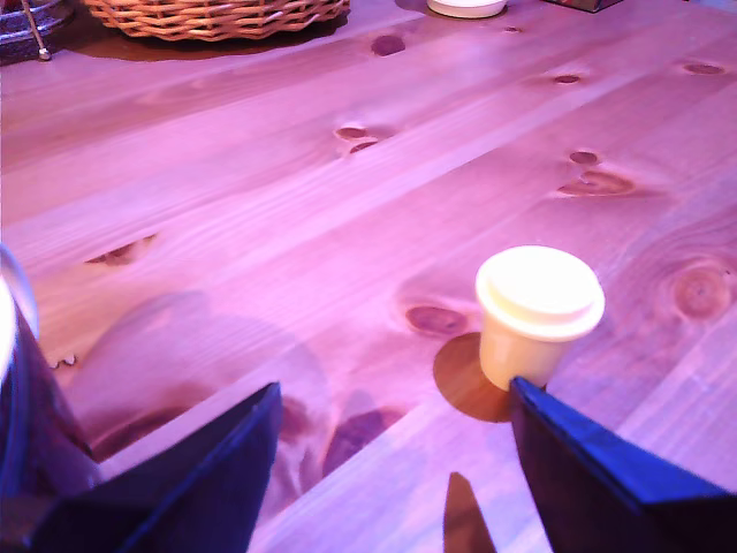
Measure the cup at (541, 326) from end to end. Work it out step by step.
Physical size ≈ 4.4 cm
Endpoints: (537, 246), (545, 383)
Apparent size = √((545 - 537)² + (383 - 246)²) = 137 px
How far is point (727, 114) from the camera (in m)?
0.323
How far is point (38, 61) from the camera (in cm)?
36.4
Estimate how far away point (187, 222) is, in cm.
23.7
